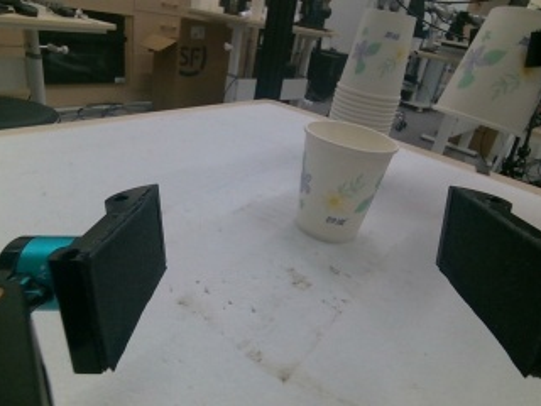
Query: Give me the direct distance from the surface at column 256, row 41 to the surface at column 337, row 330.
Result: 2.6 m
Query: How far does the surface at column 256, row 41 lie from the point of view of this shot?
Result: 2.5 m
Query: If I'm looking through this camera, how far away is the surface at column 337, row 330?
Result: 0.2 m
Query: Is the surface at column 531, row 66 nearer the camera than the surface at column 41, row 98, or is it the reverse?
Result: The surface at column 531, row 66
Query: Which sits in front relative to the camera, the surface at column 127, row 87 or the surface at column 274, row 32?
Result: The surface at column 274, row 32
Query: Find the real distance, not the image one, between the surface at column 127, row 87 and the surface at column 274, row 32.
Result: 1.7 m
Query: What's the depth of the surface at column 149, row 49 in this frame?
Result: 2.6 m
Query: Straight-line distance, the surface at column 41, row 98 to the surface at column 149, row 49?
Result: 1.0 m
